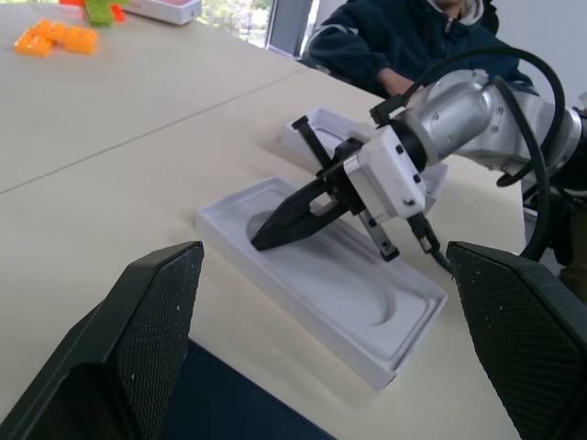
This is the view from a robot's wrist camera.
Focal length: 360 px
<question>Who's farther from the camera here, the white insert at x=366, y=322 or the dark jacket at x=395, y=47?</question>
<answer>the dark jacket</answer>
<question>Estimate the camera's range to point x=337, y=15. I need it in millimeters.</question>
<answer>986 millimeters</answer>
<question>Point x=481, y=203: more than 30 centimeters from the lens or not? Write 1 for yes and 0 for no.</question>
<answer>1</answer>
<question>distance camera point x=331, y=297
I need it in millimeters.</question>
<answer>250 millimeters</answer>
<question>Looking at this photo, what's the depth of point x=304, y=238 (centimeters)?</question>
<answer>28.7 centimeters</answer>
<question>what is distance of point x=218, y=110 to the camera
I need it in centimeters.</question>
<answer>42.4 centimeters</answer>
